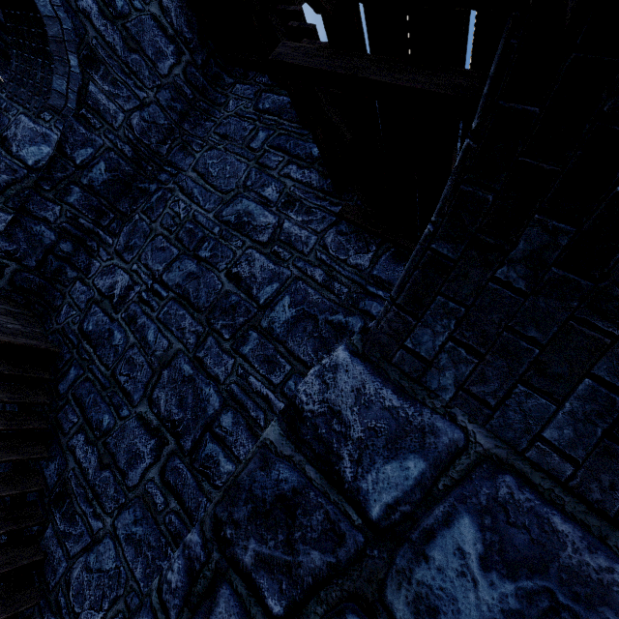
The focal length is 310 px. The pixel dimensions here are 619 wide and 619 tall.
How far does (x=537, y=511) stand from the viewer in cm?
126

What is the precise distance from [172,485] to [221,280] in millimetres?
2618

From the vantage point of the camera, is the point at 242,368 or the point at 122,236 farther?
the point at 122,236

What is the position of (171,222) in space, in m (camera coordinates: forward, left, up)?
(5.18, 2.31, 1.45)

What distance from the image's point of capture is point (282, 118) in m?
5.06

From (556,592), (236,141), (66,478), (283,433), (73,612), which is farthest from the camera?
(236,141)

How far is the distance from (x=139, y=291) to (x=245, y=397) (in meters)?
2.64

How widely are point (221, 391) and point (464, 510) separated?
3.04m

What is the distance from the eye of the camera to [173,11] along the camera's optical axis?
505cm

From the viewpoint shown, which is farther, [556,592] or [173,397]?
[173,397]

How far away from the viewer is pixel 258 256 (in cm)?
430

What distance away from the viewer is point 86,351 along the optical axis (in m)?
4.89

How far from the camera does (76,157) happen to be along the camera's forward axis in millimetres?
5117

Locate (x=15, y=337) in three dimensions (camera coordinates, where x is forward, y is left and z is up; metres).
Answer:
(4.54, 4.31, -0.40)

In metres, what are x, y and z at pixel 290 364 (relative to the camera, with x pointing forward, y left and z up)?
(3.61, 0.22, -0.64)

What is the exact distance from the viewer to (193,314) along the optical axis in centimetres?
436

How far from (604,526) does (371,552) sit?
92cm

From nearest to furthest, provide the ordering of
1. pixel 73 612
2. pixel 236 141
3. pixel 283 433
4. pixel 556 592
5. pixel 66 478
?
pixel 556 592 < pixel 283 433 < pixel 73 612 < pixel 66 478 < pixel 236 141

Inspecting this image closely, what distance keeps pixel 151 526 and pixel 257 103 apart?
6.43 m

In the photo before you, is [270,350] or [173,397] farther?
[173,397]

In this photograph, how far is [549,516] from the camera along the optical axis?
1244 millimetres

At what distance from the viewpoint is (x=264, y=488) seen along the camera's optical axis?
167 centimetres

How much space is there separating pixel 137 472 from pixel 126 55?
6201mm
